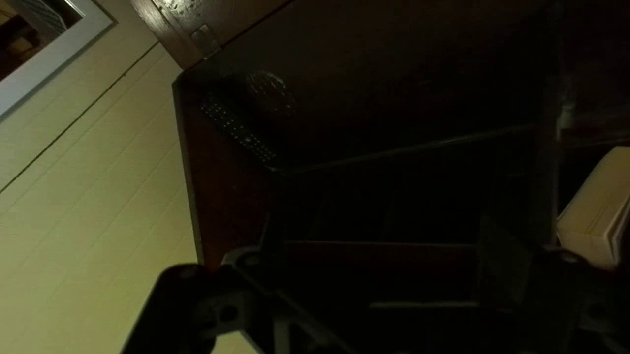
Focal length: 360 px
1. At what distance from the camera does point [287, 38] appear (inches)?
16.0 in
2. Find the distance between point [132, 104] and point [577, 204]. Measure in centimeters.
87.5 cm
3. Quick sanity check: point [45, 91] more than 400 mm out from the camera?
yep
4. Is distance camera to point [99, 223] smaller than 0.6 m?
nope
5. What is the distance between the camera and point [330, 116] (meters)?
0.483 m
